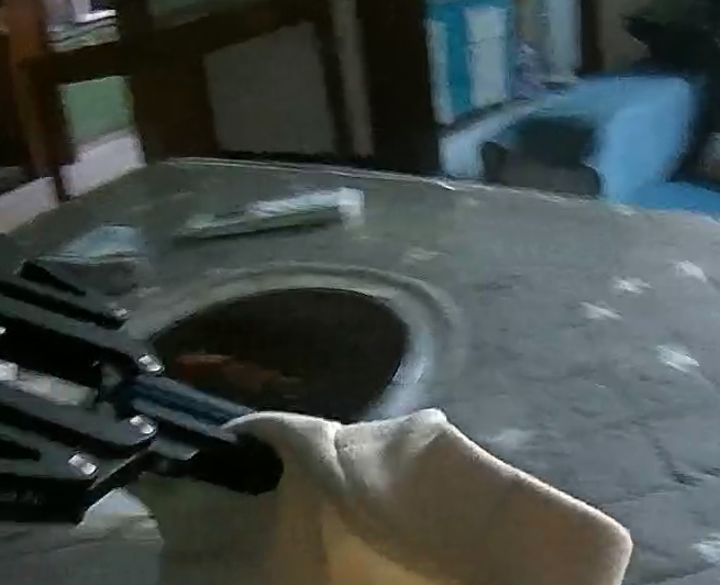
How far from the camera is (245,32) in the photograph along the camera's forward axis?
100.66 inches

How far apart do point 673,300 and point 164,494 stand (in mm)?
372

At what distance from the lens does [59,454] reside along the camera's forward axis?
0.679 ft

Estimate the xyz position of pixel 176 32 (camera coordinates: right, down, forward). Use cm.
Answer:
(-60.1, -81.5, 243.8)

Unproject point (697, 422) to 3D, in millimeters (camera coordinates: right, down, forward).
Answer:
(171, 65, 386)

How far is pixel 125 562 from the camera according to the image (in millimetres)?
379

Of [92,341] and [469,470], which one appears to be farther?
[92,341]

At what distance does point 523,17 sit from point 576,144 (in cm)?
248.8

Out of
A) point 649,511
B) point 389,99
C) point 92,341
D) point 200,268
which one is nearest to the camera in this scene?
point 92,341

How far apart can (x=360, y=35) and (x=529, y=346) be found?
2243 mm

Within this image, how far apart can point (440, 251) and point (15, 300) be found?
422mm

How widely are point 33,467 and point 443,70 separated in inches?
125.61

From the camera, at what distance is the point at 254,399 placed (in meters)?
0.499

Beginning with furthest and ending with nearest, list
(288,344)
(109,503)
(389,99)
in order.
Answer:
(389,99) > (288,344) > (109,503)

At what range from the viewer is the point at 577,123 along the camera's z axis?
4.549 ft

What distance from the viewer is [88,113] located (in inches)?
144.06

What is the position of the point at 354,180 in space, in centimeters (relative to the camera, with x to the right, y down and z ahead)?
(-0.8, -11.6, 84.8)

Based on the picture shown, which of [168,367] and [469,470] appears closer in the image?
[469,470]

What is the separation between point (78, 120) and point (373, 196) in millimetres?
3274

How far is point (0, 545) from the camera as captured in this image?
0.411 meters

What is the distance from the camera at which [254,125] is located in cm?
288.6

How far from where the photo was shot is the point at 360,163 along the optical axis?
2742 millimetres
